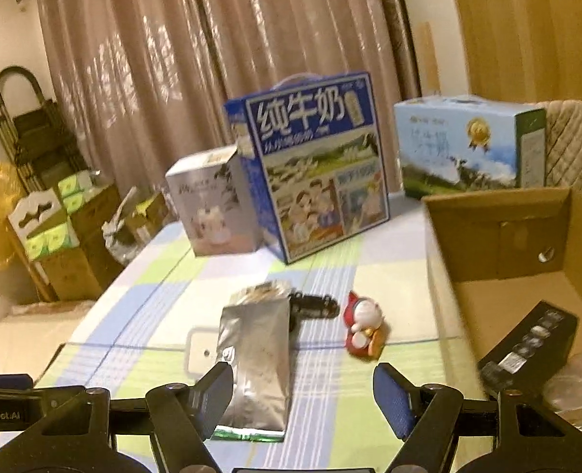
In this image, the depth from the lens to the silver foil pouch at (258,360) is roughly 14.3 inches.
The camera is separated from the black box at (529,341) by 9.3 inches.
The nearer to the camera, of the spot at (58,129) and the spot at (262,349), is the spot at (262,349).
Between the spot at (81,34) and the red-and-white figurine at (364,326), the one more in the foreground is the red-and-white figurine at (364,326).
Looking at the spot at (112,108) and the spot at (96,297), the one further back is the spot at (112,108).
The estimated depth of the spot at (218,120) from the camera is 63.5 inches.
